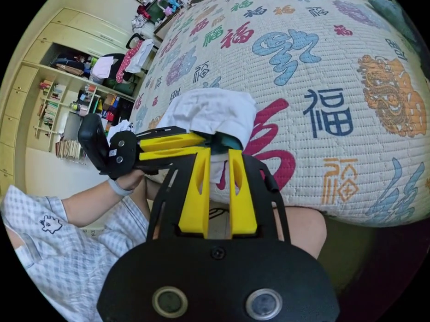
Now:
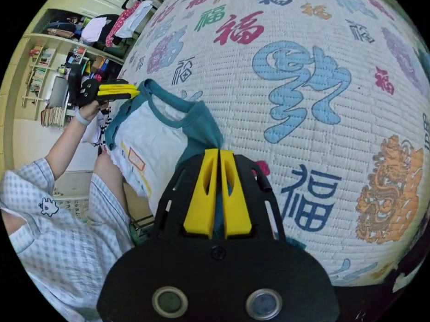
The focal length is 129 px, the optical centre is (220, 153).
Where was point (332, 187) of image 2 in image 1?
[339, 96]
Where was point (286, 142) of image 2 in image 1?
[292, 81]
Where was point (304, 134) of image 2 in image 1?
[301, 73]
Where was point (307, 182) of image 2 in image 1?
[319, 100]
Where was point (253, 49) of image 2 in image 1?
[250, 43]
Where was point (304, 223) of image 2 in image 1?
[335, 130]
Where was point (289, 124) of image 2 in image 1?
[289, 71]
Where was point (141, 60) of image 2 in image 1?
[158, 80]
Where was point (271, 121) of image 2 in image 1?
[276, 74]
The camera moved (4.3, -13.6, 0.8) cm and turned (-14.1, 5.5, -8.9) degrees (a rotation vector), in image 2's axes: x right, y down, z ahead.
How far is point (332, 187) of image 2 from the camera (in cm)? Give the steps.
In image 1: (339, 96)
Lens distortion: too large to triangulate
Depth ≈ 12.6 cm
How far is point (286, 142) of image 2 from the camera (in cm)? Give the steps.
In image 1: (292, 81)
Lens distortion: too large to triangulate
Depth ≈ 15.8 cm
